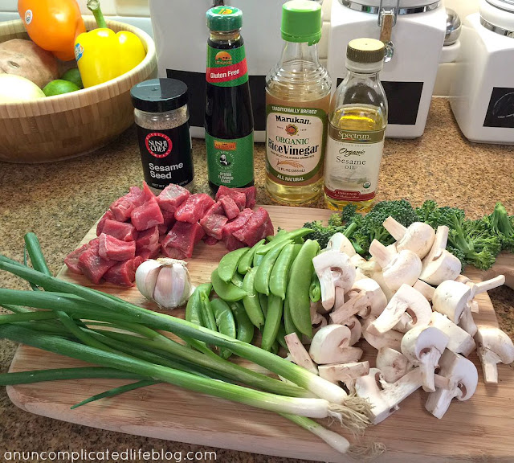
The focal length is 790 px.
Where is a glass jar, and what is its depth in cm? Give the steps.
Location: (164, 133)
Endpoints: (157, 79), (169, 183)
Size in pixels = sqrt((169 - 157)^2 + (183 - 79)^2) = 105 px
Actual size ≈ 10.1 cm
Depth = focal length * actual size / size in pixels = 790 * 10.1 / 105 = 76.0 cm
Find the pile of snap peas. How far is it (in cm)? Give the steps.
Location: (261, 291)
Endpoints: (205, 326), (319, 251)
Size in pixels = sqrt((319 - 205)^2 + (326 - 251)^2) = 136 px
Actual size ≈ 11.8 cm
Depth = focal length * actual size / size in pixels = 790 * 11.8 / 136 = 68.5 cm
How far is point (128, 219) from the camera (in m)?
0.756
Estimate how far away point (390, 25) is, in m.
0.786
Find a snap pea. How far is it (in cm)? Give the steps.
Location: (302, 287)
Endpoints: (299, 330), (307, 239)
Size in pixels = sqrt((307 - 299)^2 + (330 - 239)^2) = 91 px
Actual size ≈ 7.8 cm
Depth = focal length * actual size / size in pixels = 790 * 7.8 / 91 = 67.7 cm
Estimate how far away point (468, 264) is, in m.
0.727
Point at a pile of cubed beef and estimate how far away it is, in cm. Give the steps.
Location: (167, 230)
Endpoints: (66, 257), (262, 207)
Size in pixels = sqrt((262 - 66)^2 + (257 - 207)^2) = 202 px
Actual size ≈ 19.1 cm
Depth = focal length * actual size / size in pixels = 790 * 19.1 / 202 = 74.7 cm
